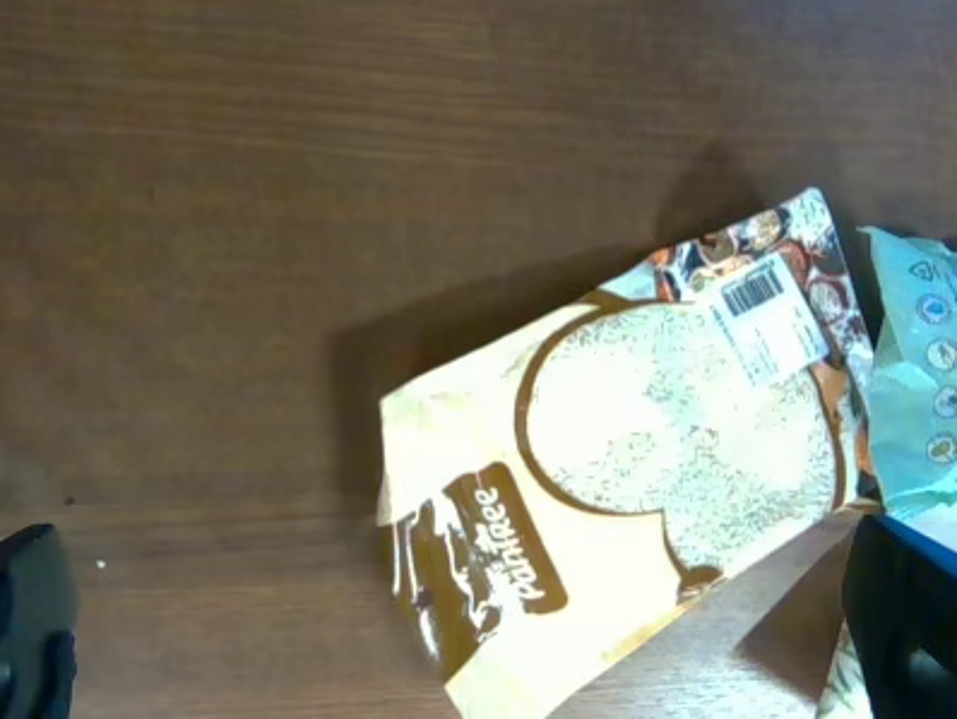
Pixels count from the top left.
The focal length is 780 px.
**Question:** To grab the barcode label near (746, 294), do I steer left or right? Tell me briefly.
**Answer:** Should be right.

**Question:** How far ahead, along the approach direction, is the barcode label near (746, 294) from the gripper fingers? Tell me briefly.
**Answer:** Around 8.9 in forward.

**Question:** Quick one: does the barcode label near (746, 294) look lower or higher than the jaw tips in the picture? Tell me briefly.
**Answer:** The barcode label near (746, 294) is higher in the picture.

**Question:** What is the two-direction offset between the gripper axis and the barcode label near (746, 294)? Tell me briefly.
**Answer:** Shift 4.7 in right and 3.0 in down.

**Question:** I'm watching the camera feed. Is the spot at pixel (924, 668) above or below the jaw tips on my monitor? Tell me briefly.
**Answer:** In the image, the spot at pixel (924, 668) is below the jaw tips.

